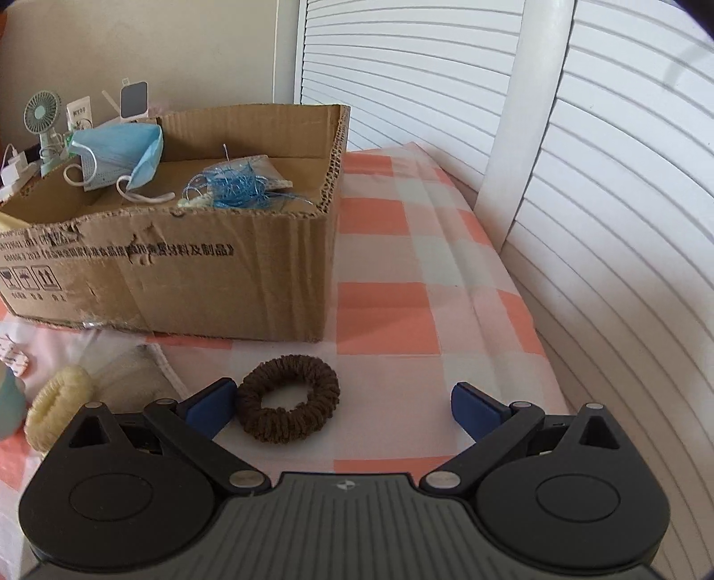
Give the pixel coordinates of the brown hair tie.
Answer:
[289, 404]

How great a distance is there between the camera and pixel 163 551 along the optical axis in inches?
1.35

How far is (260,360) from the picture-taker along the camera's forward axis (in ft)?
0.55

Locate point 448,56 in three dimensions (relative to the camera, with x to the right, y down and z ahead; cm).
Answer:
(12.9, -31.2, 31.5)

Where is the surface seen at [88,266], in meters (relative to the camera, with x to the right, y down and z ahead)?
(-0.129, -0.020, 0.130)

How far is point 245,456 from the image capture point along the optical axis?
0.426 feet

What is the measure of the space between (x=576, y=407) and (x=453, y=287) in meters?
0.19

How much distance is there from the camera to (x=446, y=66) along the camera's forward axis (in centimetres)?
32.5

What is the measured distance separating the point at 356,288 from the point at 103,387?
15.4 cm

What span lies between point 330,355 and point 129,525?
137 millimetres

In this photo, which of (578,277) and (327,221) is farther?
(578,277)

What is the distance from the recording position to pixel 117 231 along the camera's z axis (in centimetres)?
11.7

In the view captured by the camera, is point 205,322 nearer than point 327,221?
No

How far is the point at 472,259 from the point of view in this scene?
0.24 metres

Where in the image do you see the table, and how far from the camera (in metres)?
(384,308), 0.197 metres

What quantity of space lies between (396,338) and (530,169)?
20.2 centimetres

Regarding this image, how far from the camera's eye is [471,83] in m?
0.30

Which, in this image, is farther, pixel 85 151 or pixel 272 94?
pixel 272 94

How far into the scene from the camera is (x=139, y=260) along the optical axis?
0.13 metres
